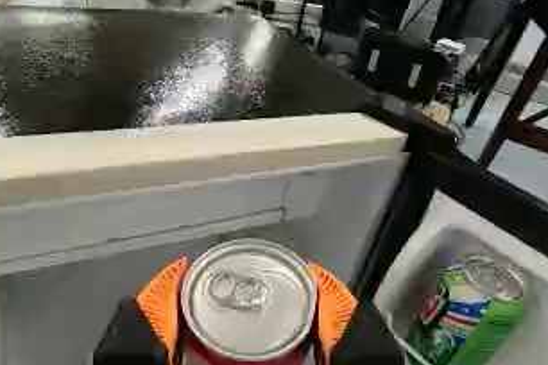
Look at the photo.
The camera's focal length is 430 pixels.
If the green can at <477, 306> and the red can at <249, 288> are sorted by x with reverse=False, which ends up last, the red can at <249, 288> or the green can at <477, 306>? the green can
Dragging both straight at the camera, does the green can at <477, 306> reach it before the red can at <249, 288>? no
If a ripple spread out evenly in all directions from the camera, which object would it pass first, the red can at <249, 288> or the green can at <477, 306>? the red can
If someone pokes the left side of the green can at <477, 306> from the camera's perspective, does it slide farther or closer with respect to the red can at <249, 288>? farther
